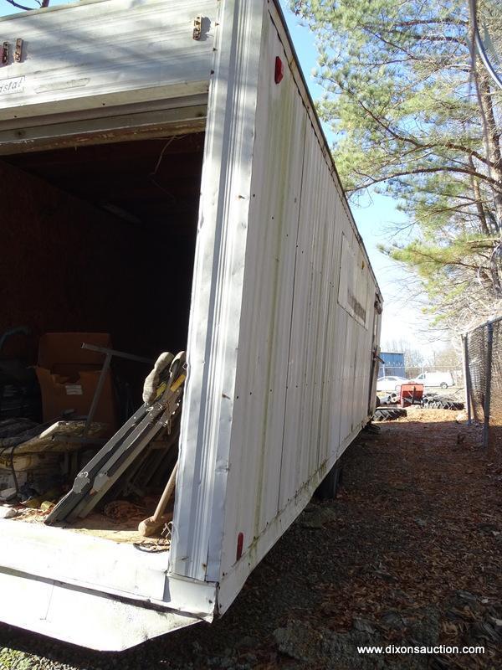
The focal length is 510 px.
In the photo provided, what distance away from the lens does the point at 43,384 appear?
13.3ft

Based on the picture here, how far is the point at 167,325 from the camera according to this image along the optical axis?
7.27 metres

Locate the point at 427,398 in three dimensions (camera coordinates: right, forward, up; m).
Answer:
(7.25, 20.84, -2.59)

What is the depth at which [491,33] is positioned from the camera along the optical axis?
35.8 ft

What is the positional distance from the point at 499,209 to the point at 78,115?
13841 mm

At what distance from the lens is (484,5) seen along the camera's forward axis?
10.9 m

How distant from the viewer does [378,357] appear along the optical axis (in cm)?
1048

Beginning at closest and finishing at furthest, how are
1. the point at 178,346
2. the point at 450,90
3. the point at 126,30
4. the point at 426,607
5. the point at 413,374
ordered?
the point at 126,30
the point at 426,607
the point at 178,346
the point at 450,90
the point at 413,374

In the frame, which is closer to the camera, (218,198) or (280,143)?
(218,198)

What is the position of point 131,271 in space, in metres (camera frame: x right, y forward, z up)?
(-1.62, 6.93, 0.86)

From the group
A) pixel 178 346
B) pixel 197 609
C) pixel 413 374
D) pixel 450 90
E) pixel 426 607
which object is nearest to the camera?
pixel 197 609

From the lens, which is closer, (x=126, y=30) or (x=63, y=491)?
(x=126, y=30)

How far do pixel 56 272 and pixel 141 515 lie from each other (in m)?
3.48

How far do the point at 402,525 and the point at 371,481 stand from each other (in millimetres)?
1909

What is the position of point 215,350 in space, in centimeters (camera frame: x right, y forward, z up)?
(-15, 210, -6)

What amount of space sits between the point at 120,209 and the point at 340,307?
3274 mm

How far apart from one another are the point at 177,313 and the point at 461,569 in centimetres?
484

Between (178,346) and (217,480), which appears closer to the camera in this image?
(217,480)

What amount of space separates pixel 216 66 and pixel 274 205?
0.66m

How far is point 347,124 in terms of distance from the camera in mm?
12344

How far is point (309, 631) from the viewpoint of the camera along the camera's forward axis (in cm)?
283

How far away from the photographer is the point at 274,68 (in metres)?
2.46

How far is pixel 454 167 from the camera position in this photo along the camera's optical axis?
1345 centimetres
